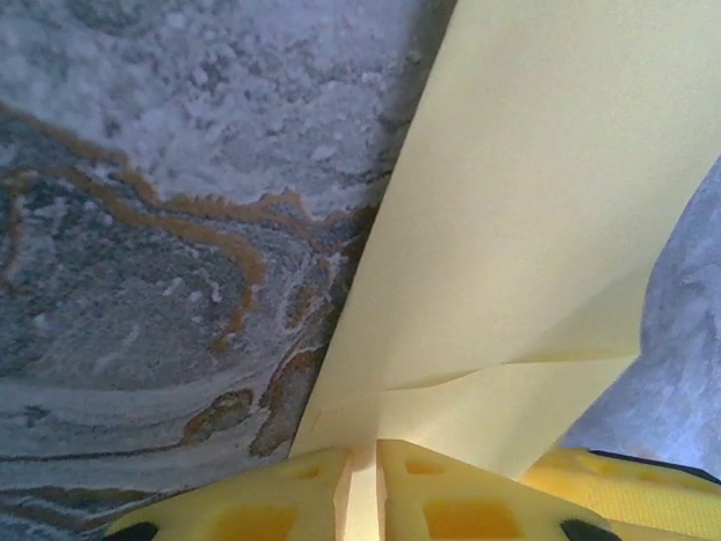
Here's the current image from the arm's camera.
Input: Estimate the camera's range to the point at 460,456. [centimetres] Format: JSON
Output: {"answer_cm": 11.6}
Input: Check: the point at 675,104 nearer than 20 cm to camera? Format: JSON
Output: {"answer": true}
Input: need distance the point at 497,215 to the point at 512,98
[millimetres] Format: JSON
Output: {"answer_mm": 18}
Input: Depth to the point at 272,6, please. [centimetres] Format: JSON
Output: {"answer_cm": 4.9}
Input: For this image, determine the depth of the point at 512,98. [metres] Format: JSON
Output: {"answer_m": 0.073}
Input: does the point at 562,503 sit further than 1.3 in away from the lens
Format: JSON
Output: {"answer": true}
